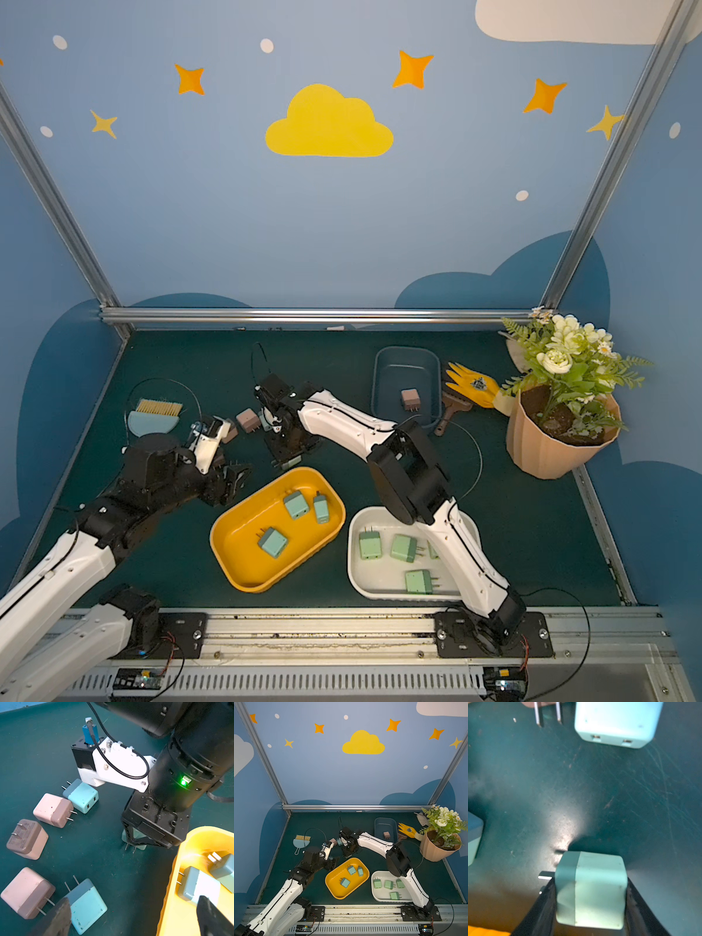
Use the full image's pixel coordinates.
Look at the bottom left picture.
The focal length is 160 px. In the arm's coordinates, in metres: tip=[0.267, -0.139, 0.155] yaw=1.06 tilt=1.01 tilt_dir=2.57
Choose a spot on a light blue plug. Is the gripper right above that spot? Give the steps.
Light blue plug: at (87, 905)
Going straight down, the gripper lands at: (125, 902)
Gap right in the image ≈ -0.045 m
Gap up in the image ≈ -0.003 m
Image right, in the arm's axes = (cos(yaw), sin(yaw)) = (cos(1.06), sin(1.06)) = (0.489, 0.872)
Image up, in the arm's axes = (-sin(yaw), cos(yaw)) = (-0.872, 0.489)
Move = gap right * image right + gap up * image up = -0.045 * (0.489, 0.872) + (-0.003) * (-0.872, 0.489) = (-0.019, -0.041) m
Goal = tip + move = (0.267, -0.139) + (-0.019, -0.041) = (0.248, -0.180) m
Length of the move = sqrt((-0.019)^2 + (-0.041)^2) = 0.045 m
Lined up (within 0.02 m)? 0.045 >= 0.02, so no
